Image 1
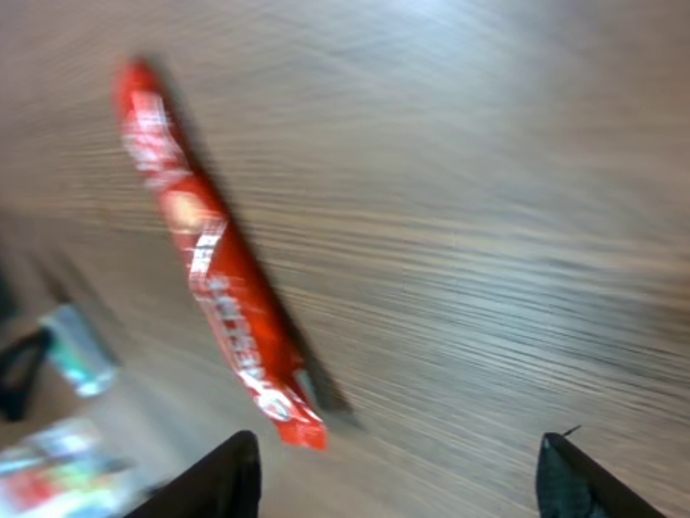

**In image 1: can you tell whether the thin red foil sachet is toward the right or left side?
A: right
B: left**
B

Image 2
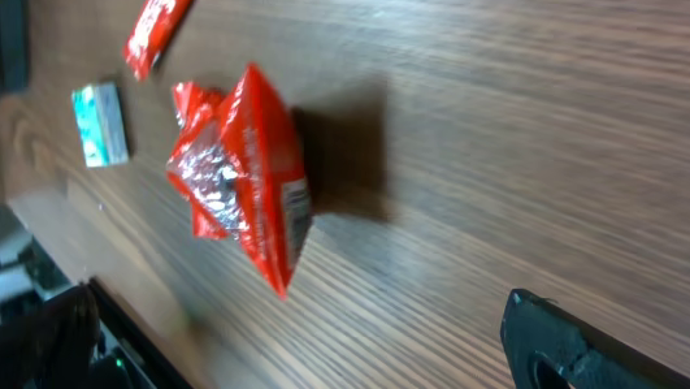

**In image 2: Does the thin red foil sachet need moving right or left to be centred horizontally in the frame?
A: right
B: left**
A

